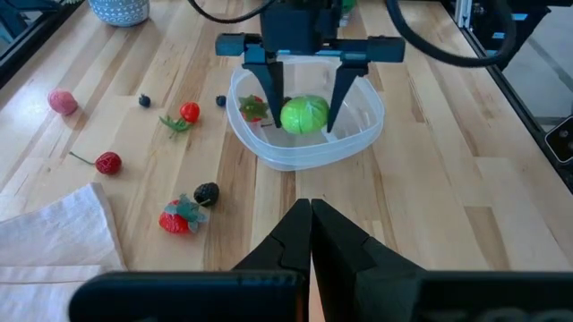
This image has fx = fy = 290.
Prompt: Would a gripper moving from the red fruit near column 190, row 110 to the green ball near column 305, row 110 need to go rightward in the frame?
Response: yes

Prompt: Working up from the photo's lower edge, would the small red leafy berry near column 108, row 162 be met sooner than the green ball near column 305, row 110?
Response: yes

Prompt: If this picture were rotated 90 degrees clockwise, which of the green ball near column 305, row 110 or the small red leafy berry near column 108, row 162 would be further left?
Response: the small red leafy berry

Prompt: Turned a quarter turn counterclockwise, would the green ball near column 305, row 110 sit above the red fruit near column 190, row 110 in the picture?
Response: yes

